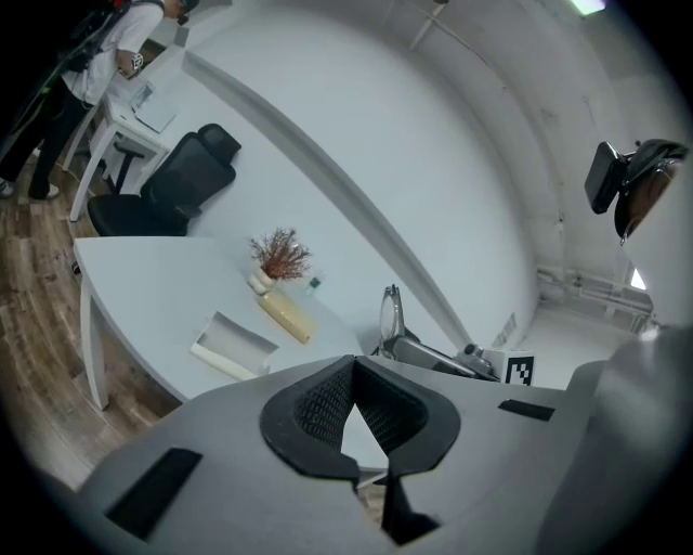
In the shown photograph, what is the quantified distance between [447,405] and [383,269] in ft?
4.085

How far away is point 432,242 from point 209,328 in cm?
132.2

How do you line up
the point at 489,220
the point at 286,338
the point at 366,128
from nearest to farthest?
the point at 286,338
the point at 366,128
the point at 489,220

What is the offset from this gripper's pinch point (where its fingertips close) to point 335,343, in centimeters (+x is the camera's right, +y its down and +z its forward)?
(-8.9, 28.2, 68.4)

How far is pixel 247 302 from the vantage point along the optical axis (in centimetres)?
47.8

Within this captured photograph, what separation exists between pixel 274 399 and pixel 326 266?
1.123 metres

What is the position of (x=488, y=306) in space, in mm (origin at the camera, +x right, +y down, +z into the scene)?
(1518, 325, 1488)

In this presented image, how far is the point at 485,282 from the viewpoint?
139.6 cm

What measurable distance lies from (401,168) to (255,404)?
1295 mm

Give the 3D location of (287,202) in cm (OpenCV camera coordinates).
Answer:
(-43.1, -50.6, 101.3)

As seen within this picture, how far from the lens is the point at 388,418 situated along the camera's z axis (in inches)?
2.80

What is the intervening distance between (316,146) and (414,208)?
2.545ft

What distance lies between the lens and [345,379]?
9.2 centimetres

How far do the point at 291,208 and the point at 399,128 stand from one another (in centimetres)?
97.3

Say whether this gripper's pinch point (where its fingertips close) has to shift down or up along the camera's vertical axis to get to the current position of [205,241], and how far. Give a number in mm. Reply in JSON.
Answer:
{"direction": "up", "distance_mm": 191}

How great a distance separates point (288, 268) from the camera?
57.7cm

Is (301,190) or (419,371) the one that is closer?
(419,371)

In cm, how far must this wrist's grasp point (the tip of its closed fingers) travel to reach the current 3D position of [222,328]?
33.8

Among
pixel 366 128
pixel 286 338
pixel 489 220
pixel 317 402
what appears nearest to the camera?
pixel 317 402

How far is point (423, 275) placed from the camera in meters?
1.309

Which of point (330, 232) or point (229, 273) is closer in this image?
point (229, 273)

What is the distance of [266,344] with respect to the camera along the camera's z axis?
33.8cm

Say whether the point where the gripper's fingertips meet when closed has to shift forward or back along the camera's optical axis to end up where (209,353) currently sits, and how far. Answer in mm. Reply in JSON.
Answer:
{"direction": "forward", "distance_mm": 115}

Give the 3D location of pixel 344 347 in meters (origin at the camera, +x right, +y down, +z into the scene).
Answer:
(-0.034, 0.383, 0.849)

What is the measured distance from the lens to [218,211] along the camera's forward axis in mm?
906

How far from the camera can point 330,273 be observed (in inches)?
46.38

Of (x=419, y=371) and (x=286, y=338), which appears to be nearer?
(x=419, y=371)
